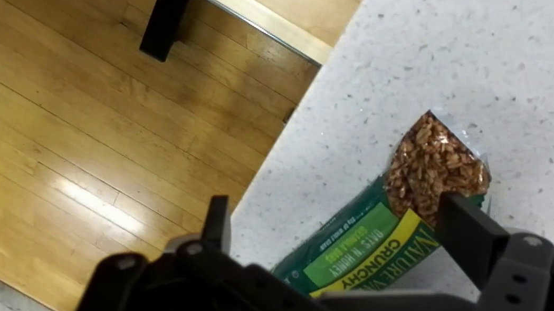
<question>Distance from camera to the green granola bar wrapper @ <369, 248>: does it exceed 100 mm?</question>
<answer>Yes</answer>
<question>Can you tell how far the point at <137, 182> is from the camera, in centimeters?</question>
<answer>118.1 cm</answer>
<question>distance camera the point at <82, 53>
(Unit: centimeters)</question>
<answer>108.4 cm</answer>
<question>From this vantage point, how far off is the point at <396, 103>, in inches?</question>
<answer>7.2 in</answer>
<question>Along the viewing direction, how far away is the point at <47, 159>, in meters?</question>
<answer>1.200 m</answer>
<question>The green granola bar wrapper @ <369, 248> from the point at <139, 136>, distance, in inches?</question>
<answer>41.9 in</answer>
